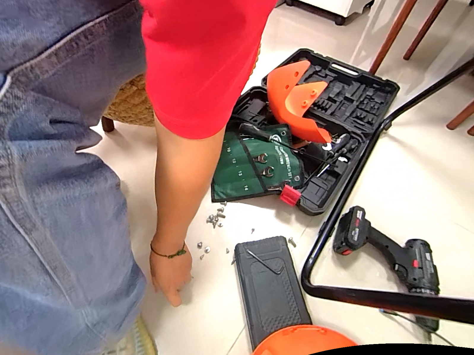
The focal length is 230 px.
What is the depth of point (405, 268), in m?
0.464
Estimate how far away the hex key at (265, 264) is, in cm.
49.3
